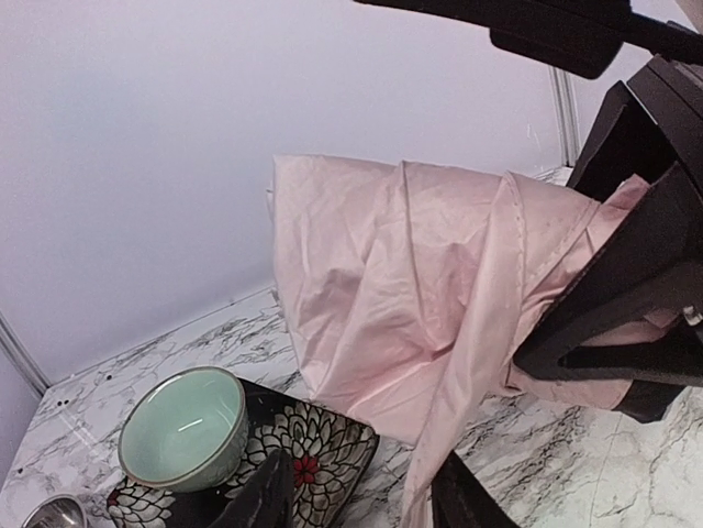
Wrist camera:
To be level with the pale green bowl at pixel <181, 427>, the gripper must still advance 13.6cm.
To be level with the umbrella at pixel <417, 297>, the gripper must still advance 1.7cm.
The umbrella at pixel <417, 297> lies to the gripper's right.
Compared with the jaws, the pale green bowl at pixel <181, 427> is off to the left.
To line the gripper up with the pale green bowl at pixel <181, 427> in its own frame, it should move 15.6cm to the left and 15.3cm down.
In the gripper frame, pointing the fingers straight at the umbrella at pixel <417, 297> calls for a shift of 1.4cm to the right and 4.4cm up.
